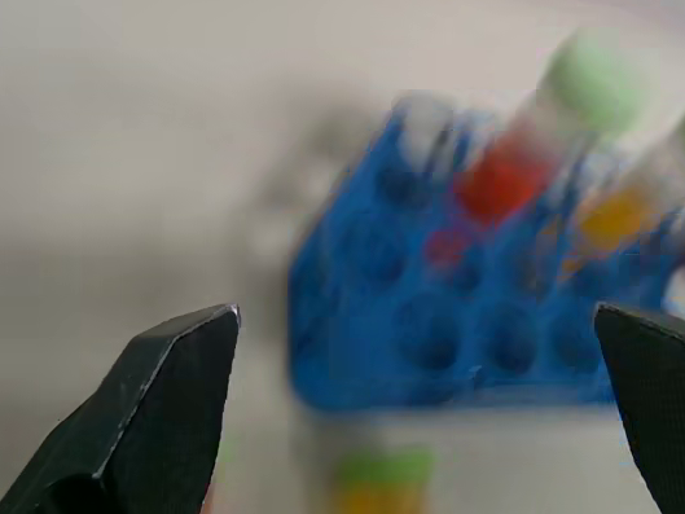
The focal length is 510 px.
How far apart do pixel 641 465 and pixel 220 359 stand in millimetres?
74

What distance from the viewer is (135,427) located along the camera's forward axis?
62 mm

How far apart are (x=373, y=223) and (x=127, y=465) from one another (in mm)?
168

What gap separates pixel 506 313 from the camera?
0.22 meters

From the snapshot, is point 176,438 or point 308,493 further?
point 308,493

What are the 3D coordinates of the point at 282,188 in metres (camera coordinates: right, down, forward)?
(-0.029, -0.034, 0.257)

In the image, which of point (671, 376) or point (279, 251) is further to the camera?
point (279, 251)

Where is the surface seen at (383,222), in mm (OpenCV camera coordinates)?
(18, -15, 221)

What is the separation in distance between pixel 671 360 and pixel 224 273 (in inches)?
7.04

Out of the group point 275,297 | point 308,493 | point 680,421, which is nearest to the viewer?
point 680,421

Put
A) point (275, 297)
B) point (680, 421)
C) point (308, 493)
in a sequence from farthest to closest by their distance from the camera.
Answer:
point (275, 297), point (308, 493), point (680, 421)

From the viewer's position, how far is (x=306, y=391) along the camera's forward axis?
0.21 meters

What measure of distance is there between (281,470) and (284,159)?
152 millimetres

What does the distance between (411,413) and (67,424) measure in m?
0.17

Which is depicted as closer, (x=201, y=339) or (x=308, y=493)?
(x=201, y=339)

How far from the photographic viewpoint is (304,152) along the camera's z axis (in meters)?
0.28

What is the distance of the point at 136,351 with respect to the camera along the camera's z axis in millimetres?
74

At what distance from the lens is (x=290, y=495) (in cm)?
18.5

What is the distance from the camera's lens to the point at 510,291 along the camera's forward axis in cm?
22.4

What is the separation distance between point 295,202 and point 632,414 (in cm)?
19.4

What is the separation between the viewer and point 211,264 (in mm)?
221

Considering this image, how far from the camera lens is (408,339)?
19.5 cm

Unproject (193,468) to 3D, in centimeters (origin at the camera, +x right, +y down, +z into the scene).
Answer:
(-2.3, 3.2, 7.7)
